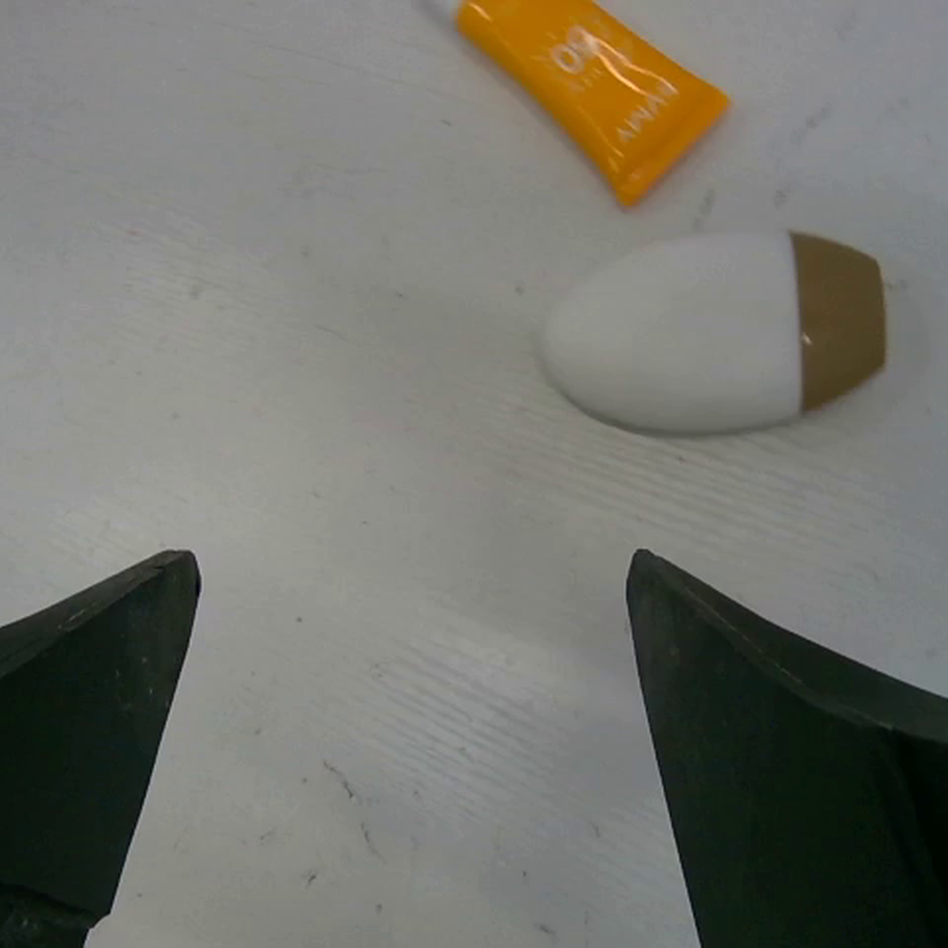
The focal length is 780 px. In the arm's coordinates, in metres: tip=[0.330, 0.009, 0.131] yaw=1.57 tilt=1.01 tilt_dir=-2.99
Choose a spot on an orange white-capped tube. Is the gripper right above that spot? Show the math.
Orange white-capped tube: pixel (591, 81)
Going straight down, the gripper lands at: (505, 571)
Error right in the image ~ 0.032 m
Error up in the image ~ 0.157 m
Image right, in the arm's axes = (cos(yaw), sin(yaw)) = (cos(1.57), sin(1.57)) = (0.001, 1.000)
Image up, in the arm's axes = (-sin(yaw), cos(yaw)) = (-1.000, 0.001)
Move = error right * image right + error up * image up = 0.032 * (0.001, 1.000) + 0.157 * (-1.000, 0.001) = (-0.157, 0.032) m
Target = tip + move = (0.330, 0.009) + (-0.157, 0.032) = (0.173, 0.041) m
Length of the move = sqrt((-0.157)**2 + 0.032**2) = 0.160 m
Lined up (within 0.02 m)? 0.160 >= 0.02, so no
